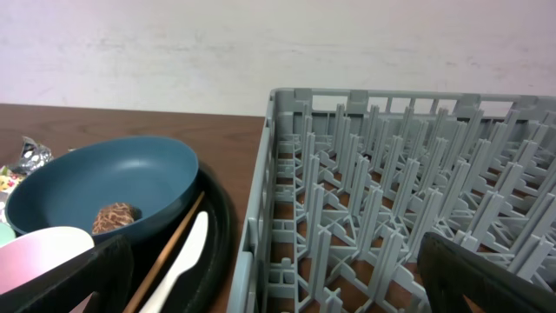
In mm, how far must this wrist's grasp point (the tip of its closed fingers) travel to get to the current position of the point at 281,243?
222

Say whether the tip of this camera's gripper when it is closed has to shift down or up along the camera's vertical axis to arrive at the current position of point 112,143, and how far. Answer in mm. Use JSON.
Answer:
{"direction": "up", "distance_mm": 51}

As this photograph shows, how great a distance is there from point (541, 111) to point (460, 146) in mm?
134

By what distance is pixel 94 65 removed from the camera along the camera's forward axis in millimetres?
611

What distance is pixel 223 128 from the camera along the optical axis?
57.4cm

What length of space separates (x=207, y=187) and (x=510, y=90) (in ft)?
1.971

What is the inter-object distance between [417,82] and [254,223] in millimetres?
499

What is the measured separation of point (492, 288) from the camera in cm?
6.4

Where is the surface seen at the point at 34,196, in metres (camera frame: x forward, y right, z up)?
(0.328, -0.284, -0.048)

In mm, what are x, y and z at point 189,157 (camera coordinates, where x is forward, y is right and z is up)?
(378, -115, -3)

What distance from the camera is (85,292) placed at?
0.070 m

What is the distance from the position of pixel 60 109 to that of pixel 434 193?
77.0cm

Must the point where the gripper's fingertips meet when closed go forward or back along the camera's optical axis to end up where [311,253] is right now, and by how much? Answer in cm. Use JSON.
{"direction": "forward", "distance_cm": 19.8}

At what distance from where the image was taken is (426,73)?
54.7cm

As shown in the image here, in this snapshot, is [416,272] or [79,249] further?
[416,272]

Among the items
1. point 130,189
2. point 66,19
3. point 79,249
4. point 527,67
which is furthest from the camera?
point 66,19

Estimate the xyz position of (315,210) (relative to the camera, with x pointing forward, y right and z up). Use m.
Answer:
(0.270, 0.039, -0.053)

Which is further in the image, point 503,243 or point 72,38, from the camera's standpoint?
point 72,38

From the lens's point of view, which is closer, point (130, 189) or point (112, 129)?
point (130, 189)

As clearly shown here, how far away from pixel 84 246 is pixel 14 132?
0.514 m

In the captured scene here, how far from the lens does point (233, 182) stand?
0.418m

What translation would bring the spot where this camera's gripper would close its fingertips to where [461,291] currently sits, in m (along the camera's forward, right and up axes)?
(-0.021, 0.049, -0.001)

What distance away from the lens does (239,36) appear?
54.9 centimetres

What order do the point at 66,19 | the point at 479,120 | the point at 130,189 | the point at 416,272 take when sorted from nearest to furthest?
the point at 416,272
the point at 130,189
the point at 479,120
the point at 66,19

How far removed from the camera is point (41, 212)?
325mm

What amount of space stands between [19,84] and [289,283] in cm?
77.9

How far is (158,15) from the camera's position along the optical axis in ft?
1.793
